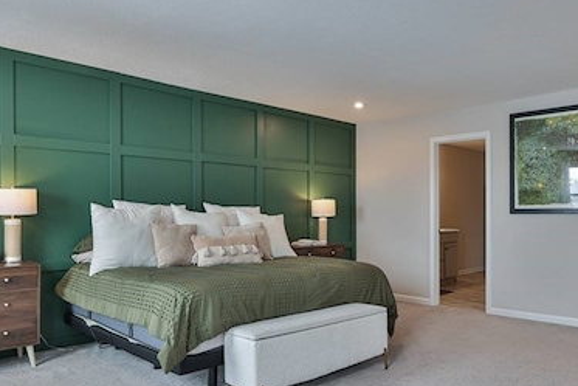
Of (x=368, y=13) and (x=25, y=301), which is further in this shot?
(x=25, y=301)

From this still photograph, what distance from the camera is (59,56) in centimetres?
431

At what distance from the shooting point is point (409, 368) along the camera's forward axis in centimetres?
323

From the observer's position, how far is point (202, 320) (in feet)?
9.07

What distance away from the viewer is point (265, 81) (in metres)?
4.67

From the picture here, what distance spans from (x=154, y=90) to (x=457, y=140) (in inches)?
130

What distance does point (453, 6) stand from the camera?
2.78 m

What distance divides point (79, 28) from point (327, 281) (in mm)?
2419

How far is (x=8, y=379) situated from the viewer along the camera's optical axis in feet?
11.4

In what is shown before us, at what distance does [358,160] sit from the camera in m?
6.58

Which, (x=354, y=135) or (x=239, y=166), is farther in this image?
(x=354, y=135)

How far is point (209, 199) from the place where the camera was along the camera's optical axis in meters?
5.21

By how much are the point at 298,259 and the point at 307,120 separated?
95.0 inches

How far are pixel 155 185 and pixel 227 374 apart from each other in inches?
97.4

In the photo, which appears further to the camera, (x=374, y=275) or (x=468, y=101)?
(x=468, y=101)

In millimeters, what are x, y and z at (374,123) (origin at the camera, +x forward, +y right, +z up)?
(6385, 1172, 933)

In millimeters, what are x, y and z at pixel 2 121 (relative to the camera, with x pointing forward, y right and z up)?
(4138, -2145, 527)

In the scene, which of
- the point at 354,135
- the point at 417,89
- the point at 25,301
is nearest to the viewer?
the point at 25,301

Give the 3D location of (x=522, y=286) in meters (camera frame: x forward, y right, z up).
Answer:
(4.69, 2.49, -0.99)

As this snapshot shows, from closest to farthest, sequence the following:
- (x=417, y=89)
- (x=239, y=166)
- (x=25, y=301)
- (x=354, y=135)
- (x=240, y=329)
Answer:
(x=240, y=329), (x=25, y=301), (x=417, y=89), (x=239, y=166), (x=354, y=135)

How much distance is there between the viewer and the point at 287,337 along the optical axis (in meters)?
2.77

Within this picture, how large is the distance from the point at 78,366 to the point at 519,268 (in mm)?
4121

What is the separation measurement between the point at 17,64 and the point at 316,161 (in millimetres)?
3185
